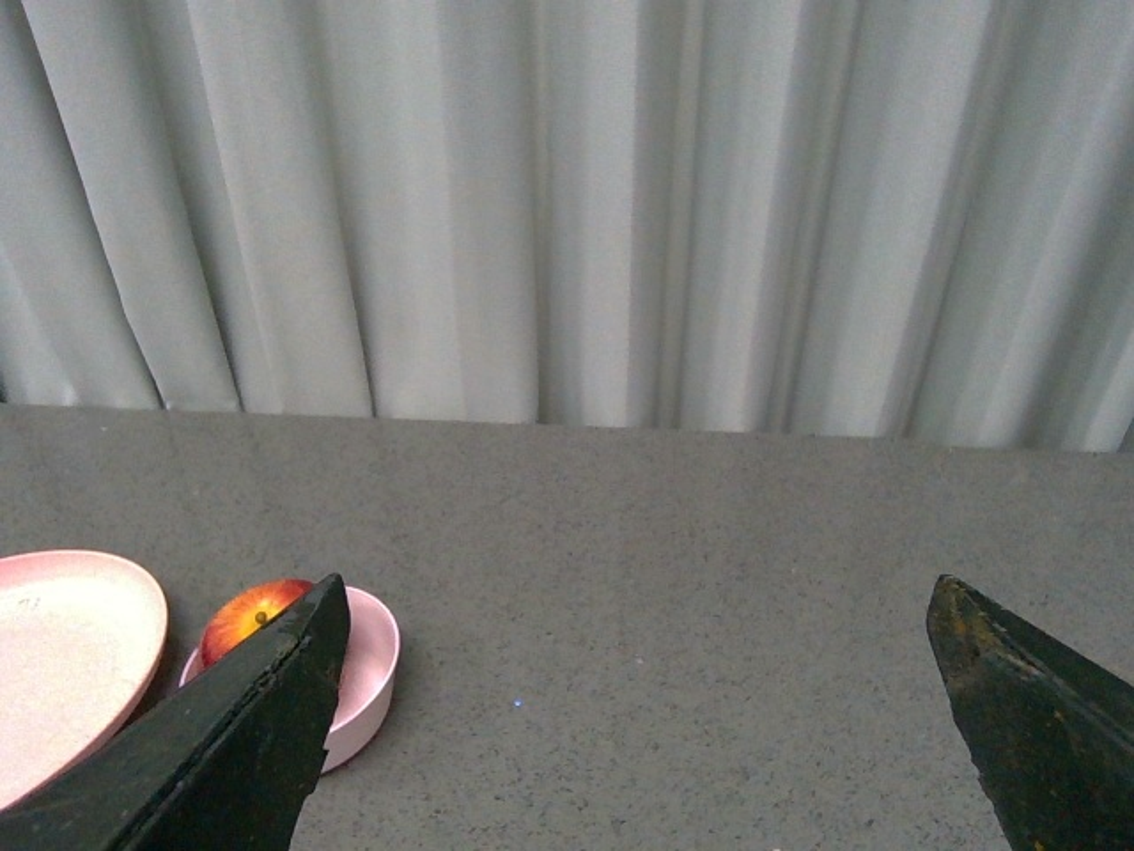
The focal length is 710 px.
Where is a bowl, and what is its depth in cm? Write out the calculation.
Position in the image: (376, 642)
Edges: (354, 754), (376, 598)
Size in the image = sqrt((376 - 354)**2 + (754 - 598)**2) = 158 px
True size ~ 9.1 cm
Distance = focal length * true size / size in the image = 710 * 9.1 / 158 = 40.9 cm
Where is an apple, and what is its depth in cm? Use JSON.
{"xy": [254, 607], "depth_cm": 38.6}
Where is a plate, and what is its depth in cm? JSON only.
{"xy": [84, 616], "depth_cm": 49.2}
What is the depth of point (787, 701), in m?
0.43
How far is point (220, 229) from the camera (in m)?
0.66
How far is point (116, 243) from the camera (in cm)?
64.1
